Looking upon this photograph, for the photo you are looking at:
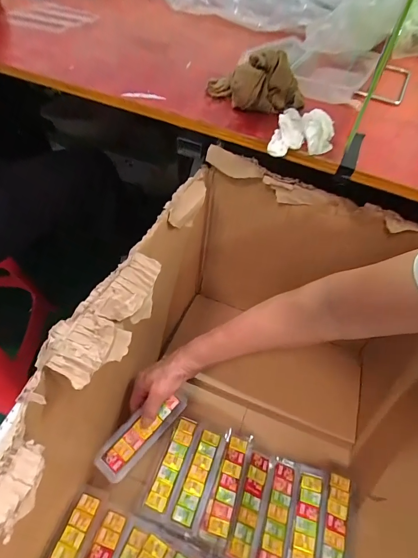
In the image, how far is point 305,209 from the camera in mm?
469

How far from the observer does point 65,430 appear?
0.44 m

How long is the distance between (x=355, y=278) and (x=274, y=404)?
0.30 meters

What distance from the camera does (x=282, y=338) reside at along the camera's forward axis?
1.327 feet

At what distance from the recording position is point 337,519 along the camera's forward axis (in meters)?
0.45

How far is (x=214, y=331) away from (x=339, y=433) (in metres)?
0.28

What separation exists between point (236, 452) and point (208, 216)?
1.152 ft

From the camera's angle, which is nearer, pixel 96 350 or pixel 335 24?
pixel 96 350

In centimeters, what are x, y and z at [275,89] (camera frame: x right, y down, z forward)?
(8.3, -23.7, 42.5)

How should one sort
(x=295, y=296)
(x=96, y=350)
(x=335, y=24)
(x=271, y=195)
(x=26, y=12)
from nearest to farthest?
1. (x=96, y=350)
2. (x=295, y=296)
3. (x=271, y=195)
4. (x=335, y=24)
5. (x=26, y=12)

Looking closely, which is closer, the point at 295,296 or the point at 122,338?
the point at 122,338

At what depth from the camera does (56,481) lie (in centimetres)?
42.6

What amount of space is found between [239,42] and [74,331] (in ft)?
2.26

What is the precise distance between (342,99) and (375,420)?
472 millimetres

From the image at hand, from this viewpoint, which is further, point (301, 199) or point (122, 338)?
point (301, 199)

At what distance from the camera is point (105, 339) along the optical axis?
0.985 ft

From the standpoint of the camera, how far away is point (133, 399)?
0.48 meters

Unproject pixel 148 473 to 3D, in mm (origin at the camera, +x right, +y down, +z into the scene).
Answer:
(-88, 284, 497)

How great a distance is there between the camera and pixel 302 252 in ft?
1.72

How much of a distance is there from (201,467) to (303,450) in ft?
0.57

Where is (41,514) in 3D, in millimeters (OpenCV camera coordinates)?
(-203, 285, 411)

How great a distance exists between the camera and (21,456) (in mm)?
247

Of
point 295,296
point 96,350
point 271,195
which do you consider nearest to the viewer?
point 96,350
